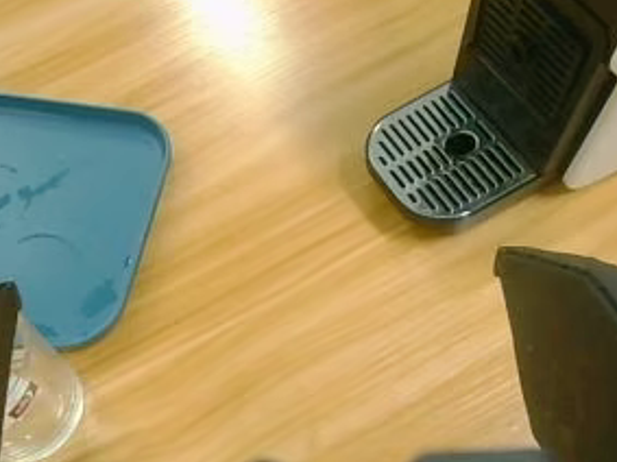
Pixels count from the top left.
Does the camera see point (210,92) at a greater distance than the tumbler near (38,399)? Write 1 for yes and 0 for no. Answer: 1
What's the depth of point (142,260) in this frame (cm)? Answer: approx. 39.3 centimetres
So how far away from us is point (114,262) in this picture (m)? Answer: approx. 0.390 metres
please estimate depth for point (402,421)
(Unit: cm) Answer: approx. 33.9 centimetres
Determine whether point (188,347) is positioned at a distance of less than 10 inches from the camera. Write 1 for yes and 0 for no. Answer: 0
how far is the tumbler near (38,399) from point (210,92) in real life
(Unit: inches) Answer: approx. 9.4 inches
